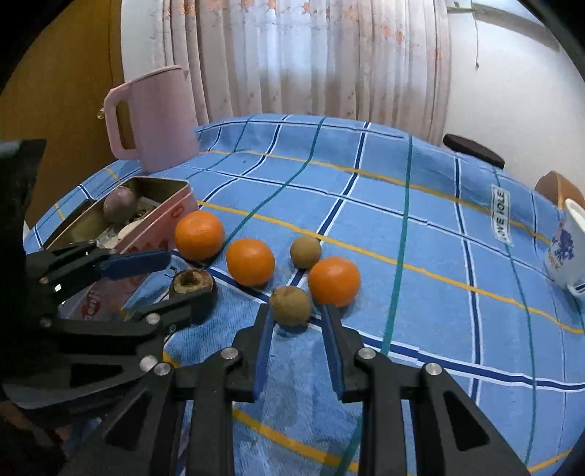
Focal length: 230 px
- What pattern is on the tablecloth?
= Plaid stripes on blue
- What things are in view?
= Oranges, small brown fruits, a pink jug, a box, a cup, a tablecloth, curtains and a black gripper
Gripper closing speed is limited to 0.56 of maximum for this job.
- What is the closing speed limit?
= 0.56 of maximum
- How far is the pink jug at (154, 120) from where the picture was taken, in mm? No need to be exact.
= 313
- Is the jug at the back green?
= No, the jug at the back is pink.
